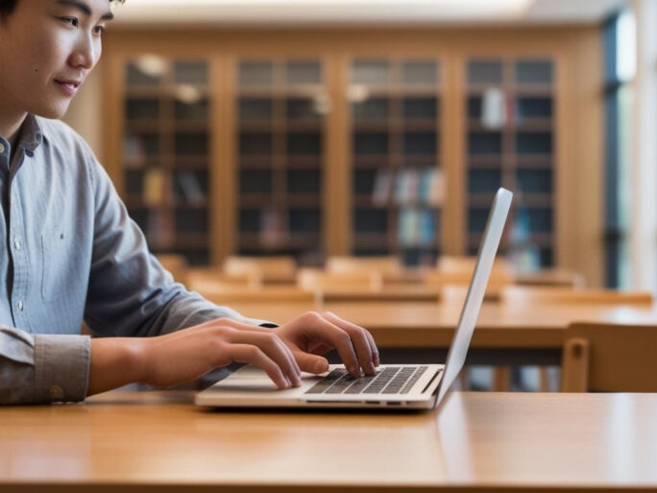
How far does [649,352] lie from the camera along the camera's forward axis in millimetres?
2287

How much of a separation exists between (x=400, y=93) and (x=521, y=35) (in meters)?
1.13

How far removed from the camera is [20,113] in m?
1.42

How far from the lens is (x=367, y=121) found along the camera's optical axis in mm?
9263

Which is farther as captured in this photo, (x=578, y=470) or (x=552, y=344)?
(x=552, y=344)

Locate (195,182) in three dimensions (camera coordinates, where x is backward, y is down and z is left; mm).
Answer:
(-9329, -572, 1181)

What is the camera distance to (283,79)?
9.26 m

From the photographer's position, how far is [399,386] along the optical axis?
45.1 inches

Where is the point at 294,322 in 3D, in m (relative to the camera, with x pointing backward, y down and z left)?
(-1.28, 0.09, 0.04)

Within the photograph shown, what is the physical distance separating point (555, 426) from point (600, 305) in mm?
2542

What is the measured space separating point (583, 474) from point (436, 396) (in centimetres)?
30

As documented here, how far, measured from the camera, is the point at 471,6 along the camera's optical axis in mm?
8640

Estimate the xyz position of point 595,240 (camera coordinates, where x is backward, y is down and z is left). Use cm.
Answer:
(-922, -5, -229)

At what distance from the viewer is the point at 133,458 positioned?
2.73ft

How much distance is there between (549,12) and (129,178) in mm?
3829

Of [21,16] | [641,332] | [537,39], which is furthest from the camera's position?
[537,39]

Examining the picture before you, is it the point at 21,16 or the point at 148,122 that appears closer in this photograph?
the point at 21,16

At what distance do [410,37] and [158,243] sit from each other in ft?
9.34

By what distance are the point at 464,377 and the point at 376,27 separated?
6.04 meters

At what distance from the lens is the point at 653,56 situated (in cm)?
781

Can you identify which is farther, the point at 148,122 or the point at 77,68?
the point at 148,122

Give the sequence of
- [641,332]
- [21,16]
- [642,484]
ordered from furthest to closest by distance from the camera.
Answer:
[641,332]
[21,16]
[642,484]

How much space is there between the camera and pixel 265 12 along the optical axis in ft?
28.7
